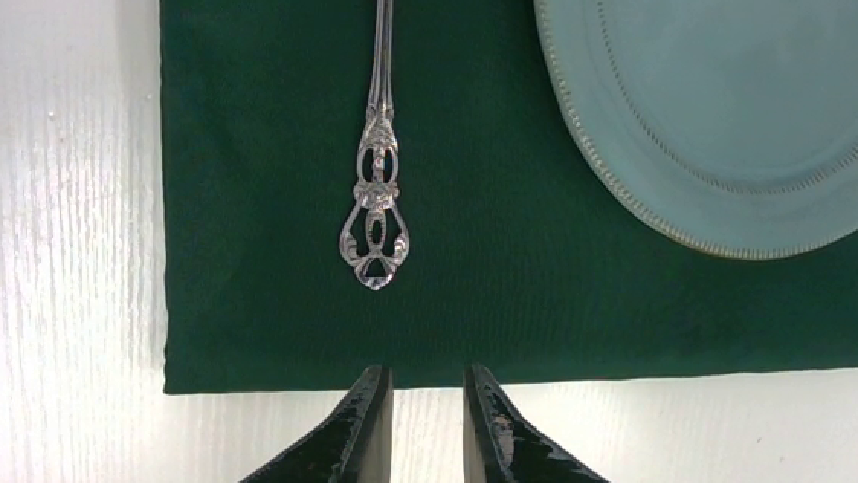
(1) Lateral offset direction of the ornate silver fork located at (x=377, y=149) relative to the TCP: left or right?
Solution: left
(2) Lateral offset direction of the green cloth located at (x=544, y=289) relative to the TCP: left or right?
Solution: right
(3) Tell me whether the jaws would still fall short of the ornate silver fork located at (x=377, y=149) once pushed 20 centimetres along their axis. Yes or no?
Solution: No
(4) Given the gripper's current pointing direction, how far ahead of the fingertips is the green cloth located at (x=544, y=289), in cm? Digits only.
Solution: 9.1
